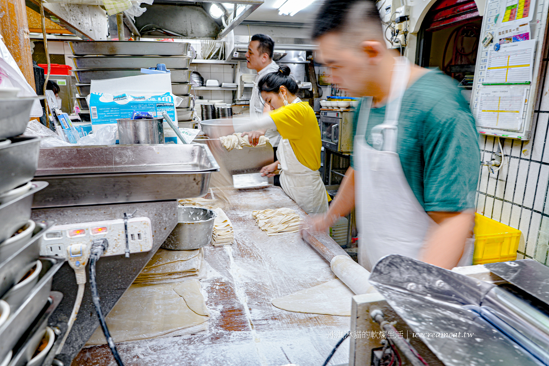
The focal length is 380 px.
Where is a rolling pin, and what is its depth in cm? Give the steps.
Position in the image: (342, 266)
Edges: (303, 230), (372, 292)
Apparent size = √((372 - 303)² + (292 - 230)²) = 93 px
Actual size ≈ 31.0 cm
Distance = focal length · actual size / apparent size = 380 · 31.0 / 93 = 126.7 cm
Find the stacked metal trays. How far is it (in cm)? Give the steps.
Position in the image: (123, 173)
Edges: (39, 178), (218, 168)
Apparent size = √((218 - 39)² + (178 - 168)²) = 179 px
Actual size ≈ 45.9 cm
Distance = focal length · actual size / apparent size = 380 · 45.9 / 179 = 97.4 cm
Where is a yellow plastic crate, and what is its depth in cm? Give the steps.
Position in the image: (494, 241)
Edges: (475, 224), (515, 259)
Apparent size = √((515 - 475)² + (259 - 224)²) = 53 px
Actual size ≈ 30.1 cm
Distance = focal length · actual size / apparent size = 380 · 30.1 / 53 = 215.8 cm
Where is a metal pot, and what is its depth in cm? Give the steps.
Position in the image: (191, 228)
Edges: (167, 248), (211, 210)
Apparent size = √((211 - 167)² + (248 - 210)²) = 58 px
Actual size ≈ 21.2 cm
Distance = focal length · actual size / apparent size = 380 · 21.2 / 58 = 138.9 cm
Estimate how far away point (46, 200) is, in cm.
93.6
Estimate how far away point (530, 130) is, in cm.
206.0
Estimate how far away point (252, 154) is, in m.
2.461
